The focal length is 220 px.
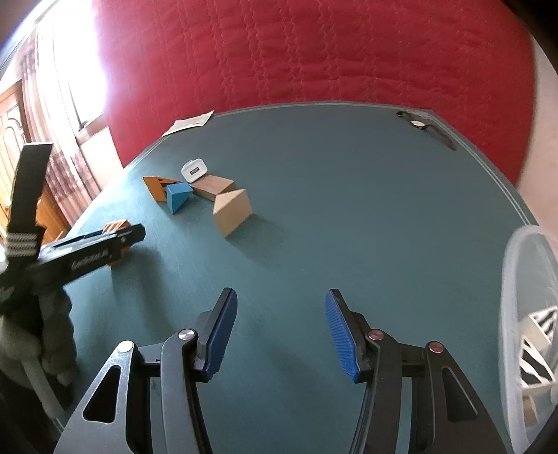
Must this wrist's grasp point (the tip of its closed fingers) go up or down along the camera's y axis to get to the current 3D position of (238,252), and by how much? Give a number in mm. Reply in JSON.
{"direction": "up", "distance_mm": 23}

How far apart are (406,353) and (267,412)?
3.19 inches

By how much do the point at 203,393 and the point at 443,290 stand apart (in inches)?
6.94

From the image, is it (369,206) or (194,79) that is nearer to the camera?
(369,206)

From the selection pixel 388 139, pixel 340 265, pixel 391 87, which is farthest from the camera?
pixel 391 87

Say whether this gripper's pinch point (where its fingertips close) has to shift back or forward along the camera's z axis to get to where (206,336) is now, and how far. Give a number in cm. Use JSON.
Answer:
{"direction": "back", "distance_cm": 5.5}

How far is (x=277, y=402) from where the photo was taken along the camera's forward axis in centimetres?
9.4

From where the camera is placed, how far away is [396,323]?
114 mm

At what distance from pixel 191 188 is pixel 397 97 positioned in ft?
1.86

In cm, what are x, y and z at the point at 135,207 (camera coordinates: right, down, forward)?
(-20.7, -4.1, 25.8)

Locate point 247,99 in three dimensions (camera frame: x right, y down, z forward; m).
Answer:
(-0.092, -0.394, 0.527)

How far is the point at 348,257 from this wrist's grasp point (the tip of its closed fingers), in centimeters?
6.1

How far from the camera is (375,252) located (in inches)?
6.07

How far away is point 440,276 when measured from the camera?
12.8cm

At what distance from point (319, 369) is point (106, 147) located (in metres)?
1.93

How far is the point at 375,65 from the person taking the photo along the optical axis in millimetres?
385

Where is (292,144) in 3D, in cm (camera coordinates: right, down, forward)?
(2.1, -14.0, 30.6)

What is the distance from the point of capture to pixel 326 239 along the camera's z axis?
0.17m

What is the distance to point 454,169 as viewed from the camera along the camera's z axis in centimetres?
21.9

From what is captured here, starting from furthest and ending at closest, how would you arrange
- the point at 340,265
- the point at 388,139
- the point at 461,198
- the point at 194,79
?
the point at 194,79 → the point at 388,139 → the point at 461,198 → the point at 340,265

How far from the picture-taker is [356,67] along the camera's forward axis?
1.328 ft

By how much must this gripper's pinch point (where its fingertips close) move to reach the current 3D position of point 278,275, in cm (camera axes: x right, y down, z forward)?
(-0.1, -0.9, 2.5)

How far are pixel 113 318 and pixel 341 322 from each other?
188 mm

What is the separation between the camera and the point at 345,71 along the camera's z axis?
419 mm

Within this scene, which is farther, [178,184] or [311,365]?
[178,184]

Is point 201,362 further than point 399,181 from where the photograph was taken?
No

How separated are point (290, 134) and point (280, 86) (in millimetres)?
284
